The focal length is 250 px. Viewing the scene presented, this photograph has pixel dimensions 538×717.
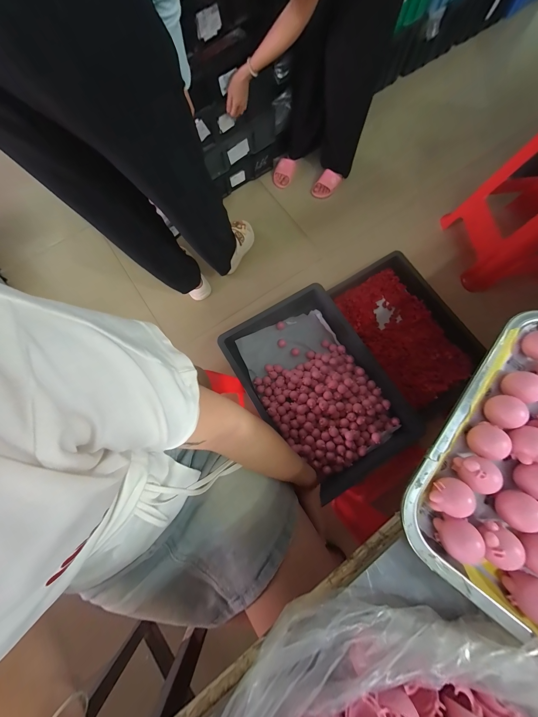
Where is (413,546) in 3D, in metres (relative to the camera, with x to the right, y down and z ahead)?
(0.117, 0.152, 0.200)

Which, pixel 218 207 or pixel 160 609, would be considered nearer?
pixel 160 609

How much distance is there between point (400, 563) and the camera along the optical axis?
0.699 ft

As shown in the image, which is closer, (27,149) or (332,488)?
(27,149)

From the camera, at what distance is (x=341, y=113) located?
103.6cm

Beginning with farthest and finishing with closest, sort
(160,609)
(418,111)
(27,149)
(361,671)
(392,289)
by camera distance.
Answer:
(418,111) → (392,289) → (27,149) → (160,609) → (361,671)

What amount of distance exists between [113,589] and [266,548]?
0.222 meters

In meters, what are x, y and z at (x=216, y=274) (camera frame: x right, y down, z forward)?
(-0.241, -0.384, 1.133)

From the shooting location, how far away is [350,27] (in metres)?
0.819

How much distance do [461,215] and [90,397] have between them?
58.50 inches

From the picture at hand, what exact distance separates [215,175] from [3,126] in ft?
2.710

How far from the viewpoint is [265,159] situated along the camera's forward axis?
3.928 ft

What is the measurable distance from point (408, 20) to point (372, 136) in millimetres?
490

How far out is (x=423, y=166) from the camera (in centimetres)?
120.3

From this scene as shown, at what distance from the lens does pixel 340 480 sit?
732 millimetres

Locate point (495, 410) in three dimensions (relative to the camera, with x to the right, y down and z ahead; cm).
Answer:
(20.5, 4.8, 22.4)

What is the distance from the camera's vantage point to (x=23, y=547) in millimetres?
145

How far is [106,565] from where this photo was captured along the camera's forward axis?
0.305 metres

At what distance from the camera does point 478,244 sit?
1081mm

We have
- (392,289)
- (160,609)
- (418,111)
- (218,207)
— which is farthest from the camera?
(418,111)

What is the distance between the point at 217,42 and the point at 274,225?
21.89 inches

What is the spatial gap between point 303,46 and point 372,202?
1.943ft
